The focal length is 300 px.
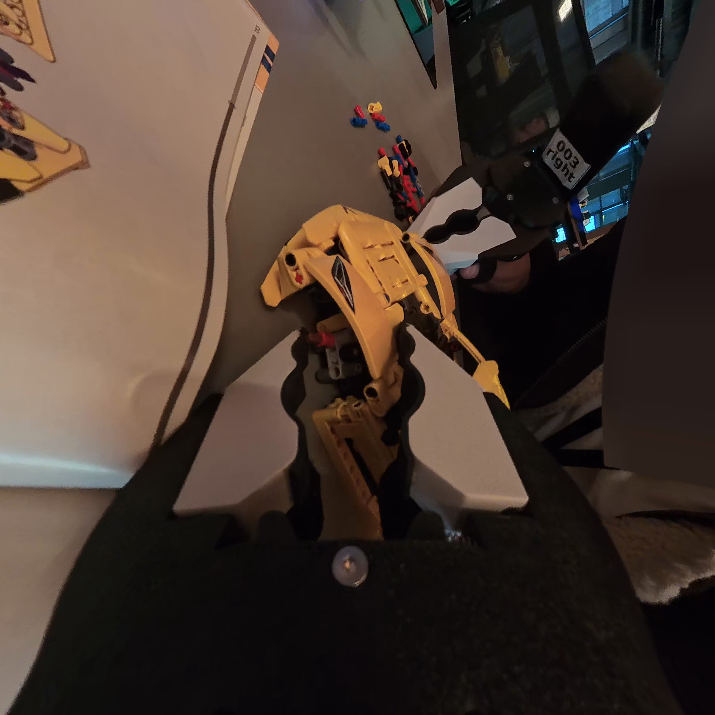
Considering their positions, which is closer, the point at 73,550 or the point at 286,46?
the point at 73,550

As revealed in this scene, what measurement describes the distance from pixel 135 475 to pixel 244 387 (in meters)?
0.035

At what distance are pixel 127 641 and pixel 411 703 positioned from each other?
0.129ft

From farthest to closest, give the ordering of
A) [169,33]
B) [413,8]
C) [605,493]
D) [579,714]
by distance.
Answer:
[413,8]
[605,493]
[169,33]
[579,714]

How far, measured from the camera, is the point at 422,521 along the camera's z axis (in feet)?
0.195

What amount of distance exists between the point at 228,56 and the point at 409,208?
0.191 m

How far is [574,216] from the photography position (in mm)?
3485

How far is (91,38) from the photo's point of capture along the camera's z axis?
4.04 inches

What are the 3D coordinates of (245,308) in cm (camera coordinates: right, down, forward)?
(-5.0, -2.2, 13.4)

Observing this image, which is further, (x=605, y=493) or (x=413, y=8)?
(x=413, y=8)

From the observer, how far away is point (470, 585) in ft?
0.156

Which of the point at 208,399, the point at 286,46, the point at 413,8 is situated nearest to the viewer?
the point at 208,399

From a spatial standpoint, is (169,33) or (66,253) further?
(169,33)

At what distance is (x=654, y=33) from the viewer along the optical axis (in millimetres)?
4284

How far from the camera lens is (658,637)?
9.12 inches

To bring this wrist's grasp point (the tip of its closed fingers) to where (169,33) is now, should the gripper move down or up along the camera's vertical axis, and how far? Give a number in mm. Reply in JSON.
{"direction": "up", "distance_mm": 126}

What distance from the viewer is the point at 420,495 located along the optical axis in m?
0.072

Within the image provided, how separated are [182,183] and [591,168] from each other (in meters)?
0.267

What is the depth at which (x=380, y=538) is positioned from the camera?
156 millimetres

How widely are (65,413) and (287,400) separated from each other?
5.0 centimetres

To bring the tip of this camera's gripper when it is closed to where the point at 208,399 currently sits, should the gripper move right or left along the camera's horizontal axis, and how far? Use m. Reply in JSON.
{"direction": "left", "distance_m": 0.045}

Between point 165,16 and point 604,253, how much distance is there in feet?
1.368

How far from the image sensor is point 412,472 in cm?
7.2

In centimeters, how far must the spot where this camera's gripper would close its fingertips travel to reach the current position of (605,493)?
31.8

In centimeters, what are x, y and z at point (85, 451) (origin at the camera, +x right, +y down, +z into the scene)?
(-6.0, 2.1, 6.7)

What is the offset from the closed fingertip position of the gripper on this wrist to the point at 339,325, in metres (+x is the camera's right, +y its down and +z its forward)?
(-0.008, -0.001, -0.014)

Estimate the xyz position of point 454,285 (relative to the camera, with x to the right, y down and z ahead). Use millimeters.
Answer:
(125, -94, 389)
